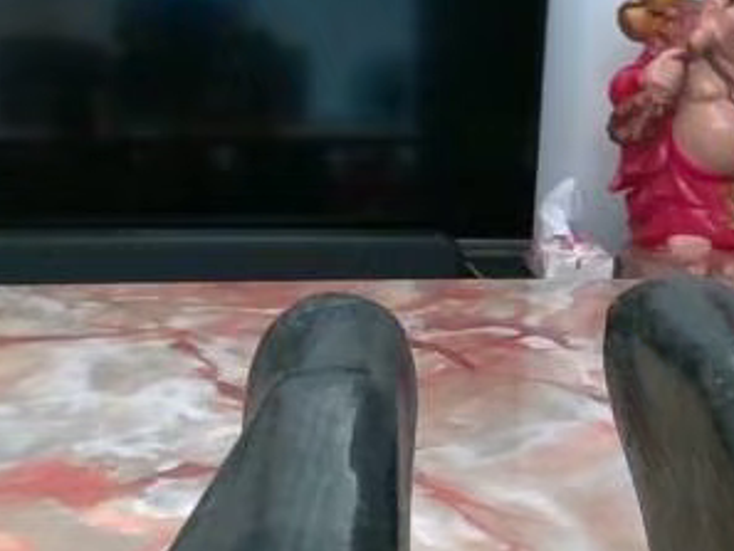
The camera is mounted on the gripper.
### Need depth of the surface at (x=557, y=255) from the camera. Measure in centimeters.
~147.0 centimeters

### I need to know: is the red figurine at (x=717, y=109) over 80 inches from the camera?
nope

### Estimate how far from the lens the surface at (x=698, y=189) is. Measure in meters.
~1.416 meters

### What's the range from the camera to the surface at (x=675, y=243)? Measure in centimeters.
~141.3 centimeters

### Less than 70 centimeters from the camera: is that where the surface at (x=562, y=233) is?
nope

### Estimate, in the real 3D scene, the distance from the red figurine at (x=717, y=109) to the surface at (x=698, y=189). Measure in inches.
~4.4 inches

